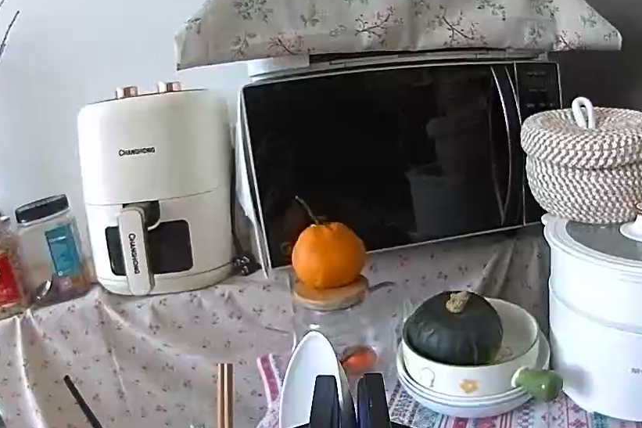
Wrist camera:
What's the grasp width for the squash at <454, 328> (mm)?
approximately 104 mm
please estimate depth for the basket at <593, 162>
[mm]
approximately 416 mm
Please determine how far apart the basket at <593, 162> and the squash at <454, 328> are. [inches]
approximately 8.4 in
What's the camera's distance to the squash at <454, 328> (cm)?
approximately 47.1 cm
